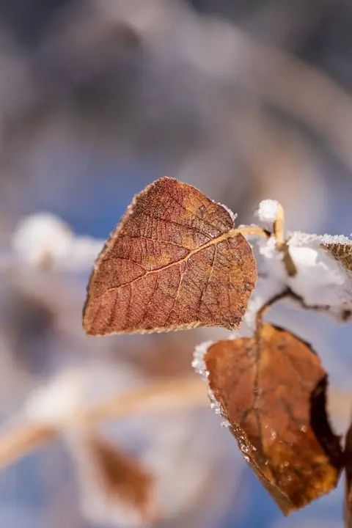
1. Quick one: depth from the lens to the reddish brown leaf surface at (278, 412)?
About 7.3 in
